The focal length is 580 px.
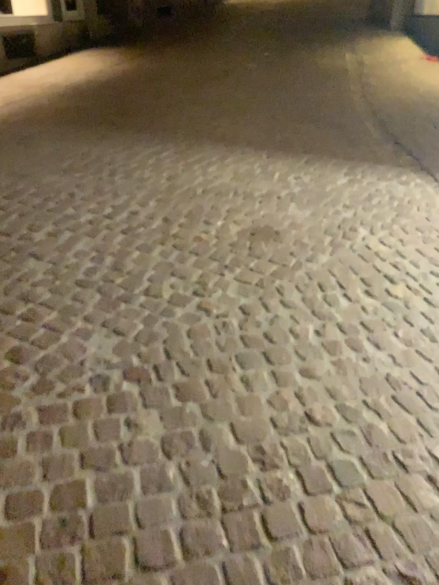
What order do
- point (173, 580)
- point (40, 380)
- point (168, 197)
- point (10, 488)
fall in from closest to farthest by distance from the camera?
point (173, 580) < point (10, 488) < point (40, 380) < point (168, 197)

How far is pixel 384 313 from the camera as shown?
233 centimetres

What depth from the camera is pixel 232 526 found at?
4.77 feet

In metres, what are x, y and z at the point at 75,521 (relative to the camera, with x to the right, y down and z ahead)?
(-0.35, 0.56, 1.43)

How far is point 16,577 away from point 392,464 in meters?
1.02

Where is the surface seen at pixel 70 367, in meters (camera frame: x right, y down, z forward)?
(-0.50, 0.25, 1.93)

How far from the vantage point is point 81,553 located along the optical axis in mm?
1362

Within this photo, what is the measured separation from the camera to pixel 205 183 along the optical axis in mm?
3531

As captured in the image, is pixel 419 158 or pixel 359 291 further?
pixel 419 158

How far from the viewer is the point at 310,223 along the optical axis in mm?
3078

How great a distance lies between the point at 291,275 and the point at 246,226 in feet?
1.79

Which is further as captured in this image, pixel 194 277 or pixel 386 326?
pixel 194 277

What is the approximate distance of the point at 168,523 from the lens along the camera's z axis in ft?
4.75

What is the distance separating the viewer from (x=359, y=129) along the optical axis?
15.4 ft

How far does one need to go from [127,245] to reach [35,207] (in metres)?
0.70

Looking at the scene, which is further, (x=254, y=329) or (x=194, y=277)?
(x=194, y=277)

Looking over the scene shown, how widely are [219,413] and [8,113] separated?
4.12 meters

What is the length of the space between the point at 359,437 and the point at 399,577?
0.44m

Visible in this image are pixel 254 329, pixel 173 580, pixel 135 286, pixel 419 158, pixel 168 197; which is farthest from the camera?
pixel 419 158

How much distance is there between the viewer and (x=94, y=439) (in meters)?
1.66

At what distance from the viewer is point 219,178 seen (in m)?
3.62

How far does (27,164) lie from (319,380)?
8.63ft

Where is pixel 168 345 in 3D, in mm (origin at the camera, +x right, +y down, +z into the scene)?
(-184, 188, 2069)
